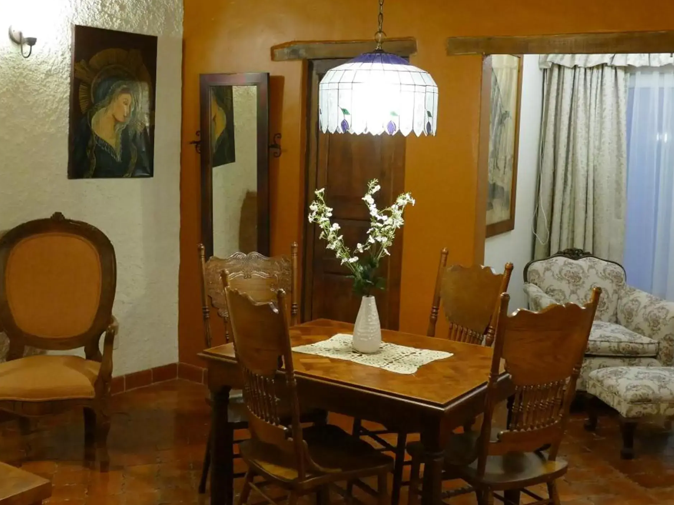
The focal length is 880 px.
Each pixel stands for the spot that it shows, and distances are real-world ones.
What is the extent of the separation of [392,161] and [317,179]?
506 mm

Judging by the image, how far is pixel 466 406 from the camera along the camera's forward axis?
2917mm

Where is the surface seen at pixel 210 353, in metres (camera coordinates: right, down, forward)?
(-0.47, 0.38, 3.29)

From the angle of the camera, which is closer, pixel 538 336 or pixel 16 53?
pixel 538 336

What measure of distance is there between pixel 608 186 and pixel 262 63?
259cm

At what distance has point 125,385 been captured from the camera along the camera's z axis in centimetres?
518

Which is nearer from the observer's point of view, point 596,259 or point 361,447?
point 361,447

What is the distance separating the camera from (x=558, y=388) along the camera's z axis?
2964mm

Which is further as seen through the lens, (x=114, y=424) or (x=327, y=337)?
(x=114, y=424)

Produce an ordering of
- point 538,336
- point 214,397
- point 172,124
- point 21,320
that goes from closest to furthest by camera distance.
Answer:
point 538,336 < point 214,397 < point 21,320 < point 172,124

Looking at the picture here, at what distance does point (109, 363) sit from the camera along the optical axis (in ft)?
13.5

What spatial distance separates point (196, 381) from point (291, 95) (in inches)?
73.4

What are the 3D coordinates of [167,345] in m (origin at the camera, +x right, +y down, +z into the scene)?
(-1.05, 0.57, 5.43)

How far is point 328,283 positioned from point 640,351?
1828mm

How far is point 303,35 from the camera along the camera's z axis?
481cm

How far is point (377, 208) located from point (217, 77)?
3.99 feet

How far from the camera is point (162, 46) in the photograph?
5.13 m

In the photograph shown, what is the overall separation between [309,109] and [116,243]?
4.48 ft

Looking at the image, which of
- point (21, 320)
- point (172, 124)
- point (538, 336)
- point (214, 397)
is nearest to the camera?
point (538, 336)

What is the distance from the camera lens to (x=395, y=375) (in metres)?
3.08

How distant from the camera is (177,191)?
535 cm

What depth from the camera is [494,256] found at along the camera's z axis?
5.66 m

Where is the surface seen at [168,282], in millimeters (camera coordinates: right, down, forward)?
(-1040, 183, 5382)
